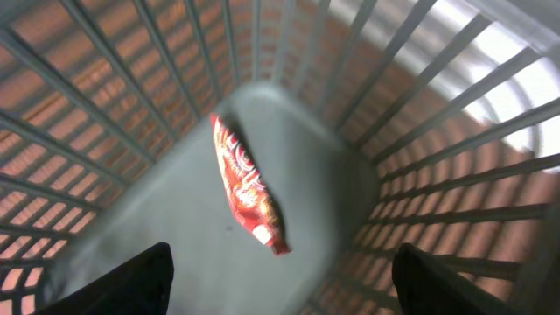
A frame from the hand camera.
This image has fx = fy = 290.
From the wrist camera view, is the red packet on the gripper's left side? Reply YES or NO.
YES
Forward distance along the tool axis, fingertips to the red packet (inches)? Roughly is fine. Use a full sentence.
Only counting the approach direction, the red packet is forward of the fingertip plane by 7 in.
